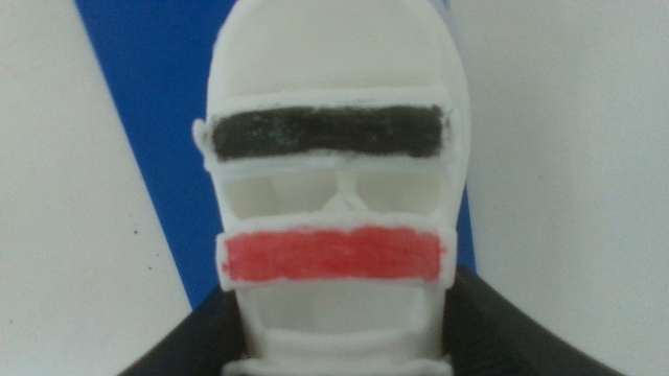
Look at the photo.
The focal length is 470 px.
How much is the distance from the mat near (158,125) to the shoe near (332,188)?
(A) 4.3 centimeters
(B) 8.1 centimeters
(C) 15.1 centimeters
(B)

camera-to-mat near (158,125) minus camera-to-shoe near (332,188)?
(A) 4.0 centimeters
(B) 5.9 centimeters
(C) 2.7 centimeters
(B)

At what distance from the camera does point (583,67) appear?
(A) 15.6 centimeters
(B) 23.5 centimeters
(A)

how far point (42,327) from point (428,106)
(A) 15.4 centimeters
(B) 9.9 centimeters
(A)

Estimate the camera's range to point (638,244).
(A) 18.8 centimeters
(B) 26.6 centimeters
(A)

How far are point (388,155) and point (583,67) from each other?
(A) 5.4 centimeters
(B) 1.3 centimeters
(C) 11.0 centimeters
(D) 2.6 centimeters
(C)

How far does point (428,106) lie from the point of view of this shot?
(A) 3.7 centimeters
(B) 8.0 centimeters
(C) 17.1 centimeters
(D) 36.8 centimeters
(B)

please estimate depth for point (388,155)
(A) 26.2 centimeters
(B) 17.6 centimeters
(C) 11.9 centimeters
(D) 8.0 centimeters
(D)

